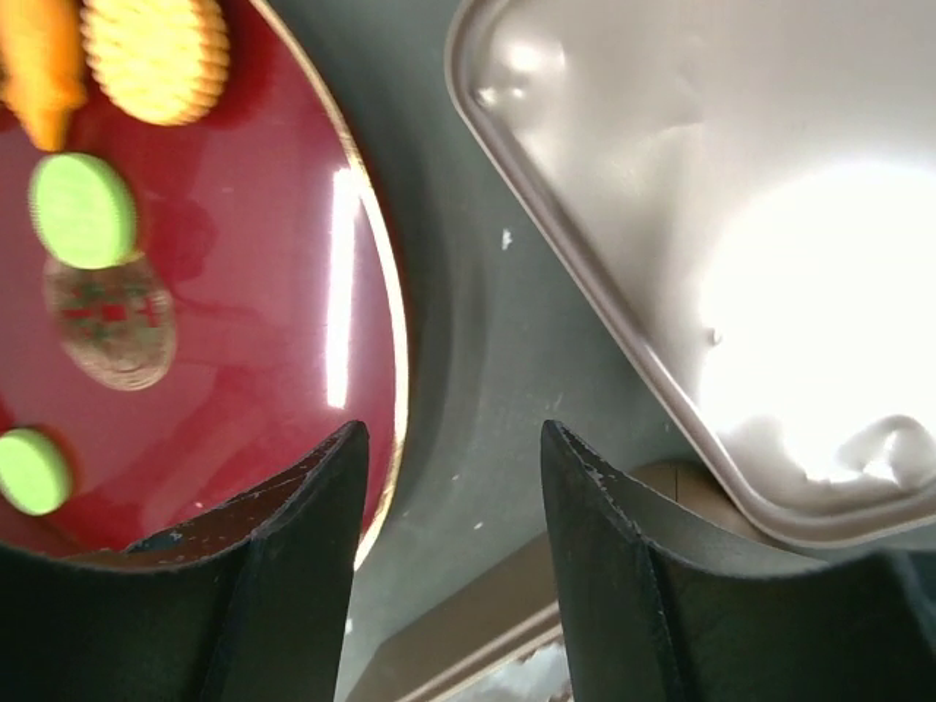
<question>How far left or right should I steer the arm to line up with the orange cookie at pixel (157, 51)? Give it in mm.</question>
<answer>About 95 mm left.</answer>
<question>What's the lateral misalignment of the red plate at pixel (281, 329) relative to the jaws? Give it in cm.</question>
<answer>Close to 6.7 cm left.</answer>
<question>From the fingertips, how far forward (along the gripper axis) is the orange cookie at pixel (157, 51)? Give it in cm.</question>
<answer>11.1 cm more.</answer>
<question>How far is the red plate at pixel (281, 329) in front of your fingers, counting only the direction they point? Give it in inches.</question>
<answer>Still 2.6 in.</answer>
